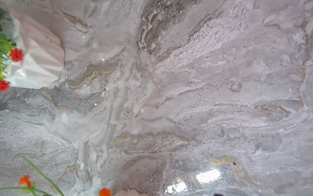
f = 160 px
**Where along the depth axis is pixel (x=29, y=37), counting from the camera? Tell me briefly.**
About 0.174 metres from the camera.

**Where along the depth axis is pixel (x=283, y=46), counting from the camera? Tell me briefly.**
About 0.237 metres from the camera.

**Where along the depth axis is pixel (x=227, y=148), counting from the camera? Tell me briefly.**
About 0.233 metres from the camera.

